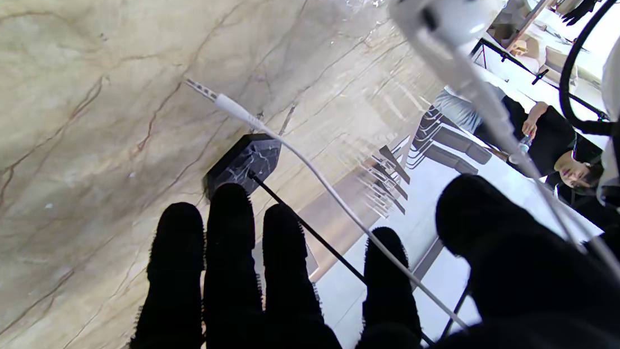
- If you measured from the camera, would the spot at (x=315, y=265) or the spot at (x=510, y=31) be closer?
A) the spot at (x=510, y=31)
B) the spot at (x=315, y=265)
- B)
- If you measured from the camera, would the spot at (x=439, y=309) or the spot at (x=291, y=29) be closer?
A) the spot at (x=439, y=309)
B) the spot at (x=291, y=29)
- B)
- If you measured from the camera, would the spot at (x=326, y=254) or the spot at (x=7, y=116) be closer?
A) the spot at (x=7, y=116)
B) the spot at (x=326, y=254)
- A)
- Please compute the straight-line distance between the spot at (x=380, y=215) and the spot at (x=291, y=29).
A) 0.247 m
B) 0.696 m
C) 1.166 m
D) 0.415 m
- B)
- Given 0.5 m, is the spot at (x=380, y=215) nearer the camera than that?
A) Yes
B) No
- B)
